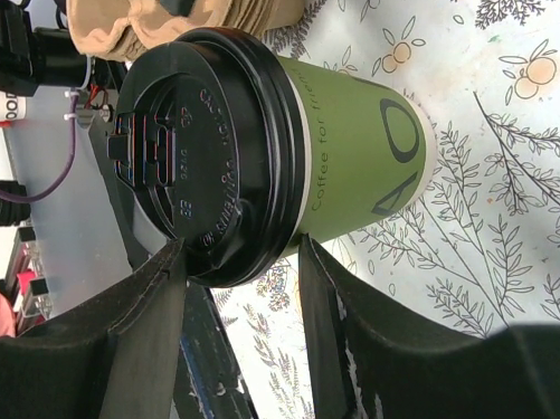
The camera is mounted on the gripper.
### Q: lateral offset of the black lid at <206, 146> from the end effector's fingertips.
My estimate is 12 mm to the left.

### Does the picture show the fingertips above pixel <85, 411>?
Yes.

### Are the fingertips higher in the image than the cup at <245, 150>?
No.

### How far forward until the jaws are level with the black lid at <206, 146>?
Roughly 14 mm.

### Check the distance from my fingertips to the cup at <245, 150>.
42 mm away.

